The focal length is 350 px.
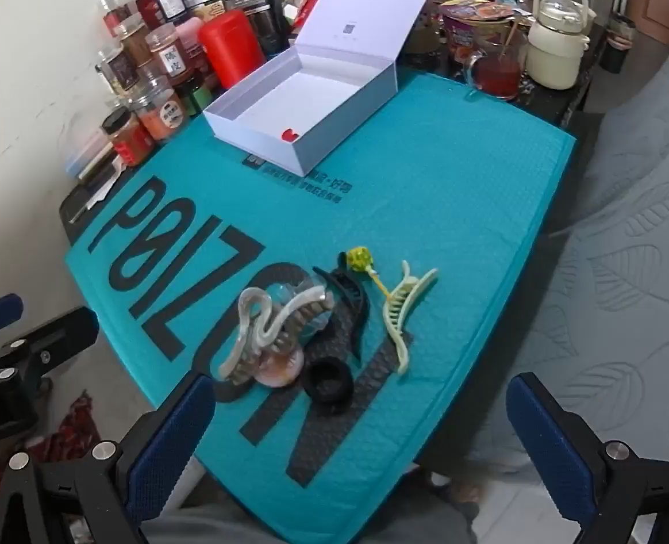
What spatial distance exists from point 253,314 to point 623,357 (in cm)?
36.6

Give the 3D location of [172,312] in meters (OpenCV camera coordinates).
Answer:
(-0.197, 0.049, 0.396)

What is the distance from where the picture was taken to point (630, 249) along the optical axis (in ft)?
1.01

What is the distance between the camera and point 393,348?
1.053 feet

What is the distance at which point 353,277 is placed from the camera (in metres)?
0.35

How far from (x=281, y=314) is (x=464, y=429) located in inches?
11.04

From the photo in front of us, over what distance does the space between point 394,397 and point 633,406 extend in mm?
218

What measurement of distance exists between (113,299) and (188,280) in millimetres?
131

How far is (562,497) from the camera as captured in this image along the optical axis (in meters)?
0.06

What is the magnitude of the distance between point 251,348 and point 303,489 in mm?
137

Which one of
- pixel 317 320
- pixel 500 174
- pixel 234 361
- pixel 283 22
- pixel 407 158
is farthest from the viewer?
pixel 283 22

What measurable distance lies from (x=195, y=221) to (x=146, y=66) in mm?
376

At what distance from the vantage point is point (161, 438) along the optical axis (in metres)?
0.07

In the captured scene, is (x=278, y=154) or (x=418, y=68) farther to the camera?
(x=418, y=68)

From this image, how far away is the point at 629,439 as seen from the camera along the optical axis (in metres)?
0.19

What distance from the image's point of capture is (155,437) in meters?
0.07

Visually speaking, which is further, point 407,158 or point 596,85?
point 596,85

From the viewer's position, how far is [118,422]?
651 mm

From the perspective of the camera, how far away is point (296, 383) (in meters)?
0.33

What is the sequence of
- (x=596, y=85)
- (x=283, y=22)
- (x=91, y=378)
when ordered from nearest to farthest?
(x=283, y=22), (x=91, y=378), (x=596, y=85)

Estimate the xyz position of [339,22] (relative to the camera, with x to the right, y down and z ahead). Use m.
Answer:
(0.000, -0.435, 0.509)

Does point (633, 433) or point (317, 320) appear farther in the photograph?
point (317, 320)

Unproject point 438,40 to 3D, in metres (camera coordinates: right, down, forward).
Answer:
(0.204, -0.473, 0.587)
